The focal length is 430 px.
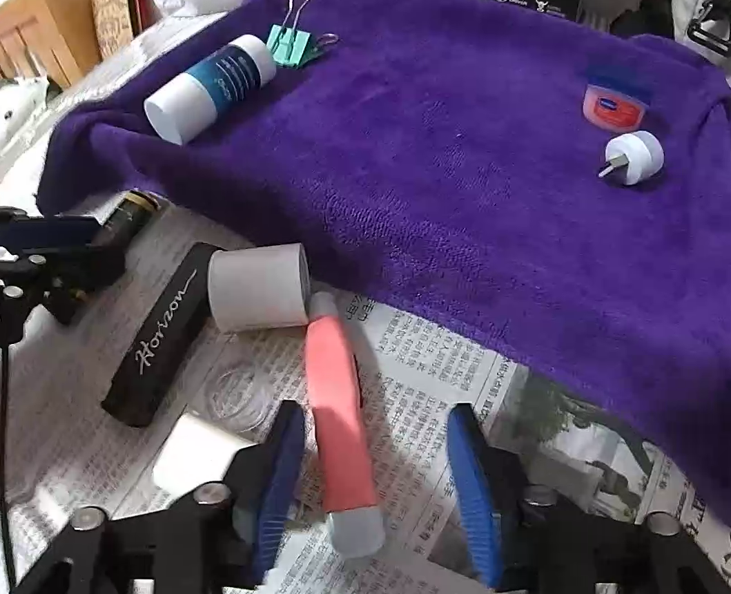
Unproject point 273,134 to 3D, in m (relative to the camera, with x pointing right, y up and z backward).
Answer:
(-0.049, 0.086, -0.211)

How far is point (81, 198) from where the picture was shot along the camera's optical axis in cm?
20.9

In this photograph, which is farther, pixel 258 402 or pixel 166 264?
pixel 166 264

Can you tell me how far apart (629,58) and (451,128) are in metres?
0.132

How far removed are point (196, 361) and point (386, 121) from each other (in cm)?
14.6

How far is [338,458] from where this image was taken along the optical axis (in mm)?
118

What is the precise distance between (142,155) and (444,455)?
0.601ft

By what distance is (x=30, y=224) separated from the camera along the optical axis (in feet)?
0.507

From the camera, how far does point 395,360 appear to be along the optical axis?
14.4 cm

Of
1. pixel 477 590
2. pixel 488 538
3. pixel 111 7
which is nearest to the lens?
pixel 488 538

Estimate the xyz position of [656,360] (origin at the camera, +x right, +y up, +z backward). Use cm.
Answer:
(8.2, -1.8, -9.9)

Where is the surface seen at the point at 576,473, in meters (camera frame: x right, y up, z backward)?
(0.068, -0.057, -0.116)

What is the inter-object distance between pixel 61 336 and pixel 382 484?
0.525 feet

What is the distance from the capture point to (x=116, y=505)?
0.122 metres

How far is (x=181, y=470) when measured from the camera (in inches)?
4.14

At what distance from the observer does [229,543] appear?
6.5cm

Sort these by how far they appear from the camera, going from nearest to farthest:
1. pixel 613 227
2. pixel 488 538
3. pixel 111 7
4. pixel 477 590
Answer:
pixel 488 538 < pixel 477 590 < pixel 613 227 < pixel 111 7

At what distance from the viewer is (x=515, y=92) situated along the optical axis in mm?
212

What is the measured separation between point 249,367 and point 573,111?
0.210m

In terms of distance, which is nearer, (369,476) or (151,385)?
(369,476)

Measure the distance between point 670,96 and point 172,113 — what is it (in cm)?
28.2

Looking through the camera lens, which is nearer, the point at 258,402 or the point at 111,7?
the point at 258,402

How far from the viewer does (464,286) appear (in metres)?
0.124
